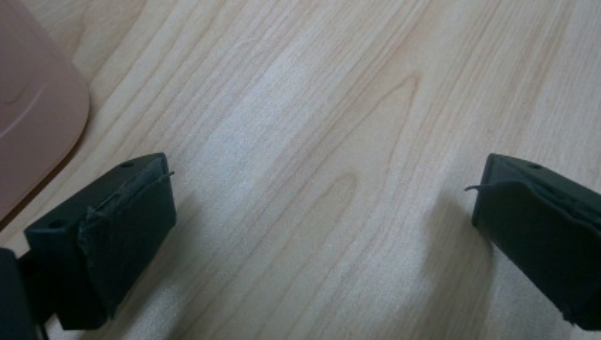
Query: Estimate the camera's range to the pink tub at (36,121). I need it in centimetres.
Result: 8.8 centimetres or so.
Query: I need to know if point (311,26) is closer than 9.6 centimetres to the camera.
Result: no
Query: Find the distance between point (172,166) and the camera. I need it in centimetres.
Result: I'd estimate 10.3 centimetres.
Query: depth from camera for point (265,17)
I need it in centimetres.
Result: It's roughly 12.9 centimetres from the lens.
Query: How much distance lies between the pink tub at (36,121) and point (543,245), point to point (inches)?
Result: They're about 5.3 inches apart.
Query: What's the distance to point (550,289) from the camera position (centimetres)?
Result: Depth: 6.4 centimetres.
